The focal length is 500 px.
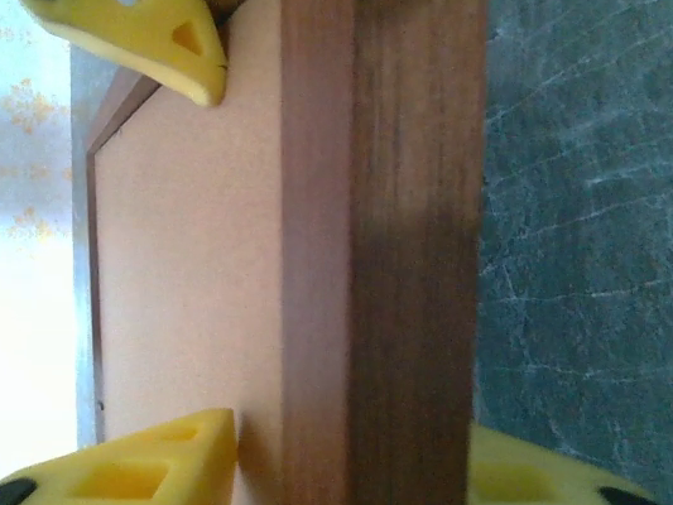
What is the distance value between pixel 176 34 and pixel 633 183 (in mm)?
101

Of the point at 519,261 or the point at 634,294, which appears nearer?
the point at 634,294

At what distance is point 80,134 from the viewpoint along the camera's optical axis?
19.30 inches

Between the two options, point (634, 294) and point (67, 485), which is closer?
point (67, 485)

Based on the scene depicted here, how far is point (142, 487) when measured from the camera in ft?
0.231

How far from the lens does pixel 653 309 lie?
0.113m

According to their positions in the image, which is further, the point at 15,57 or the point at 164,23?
the point at 15,57

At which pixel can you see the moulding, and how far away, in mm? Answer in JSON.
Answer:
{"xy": [384, 198], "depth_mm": 48}

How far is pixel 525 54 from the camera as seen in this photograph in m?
0.131

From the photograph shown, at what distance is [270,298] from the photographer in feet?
0.294

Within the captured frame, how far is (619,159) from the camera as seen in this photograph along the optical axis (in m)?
0.116

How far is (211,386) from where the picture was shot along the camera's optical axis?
0.119 m

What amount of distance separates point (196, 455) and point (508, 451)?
0.046 meters

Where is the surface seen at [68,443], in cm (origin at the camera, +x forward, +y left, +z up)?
(61.0, 34.1, -24.4)

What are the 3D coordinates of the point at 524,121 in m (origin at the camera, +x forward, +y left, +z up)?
(0.132, -0.049, 0.034)

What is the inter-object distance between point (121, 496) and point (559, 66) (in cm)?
13.1

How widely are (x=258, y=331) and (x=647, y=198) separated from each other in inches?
3.51

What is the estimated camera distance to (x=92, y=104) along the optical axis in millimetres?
448
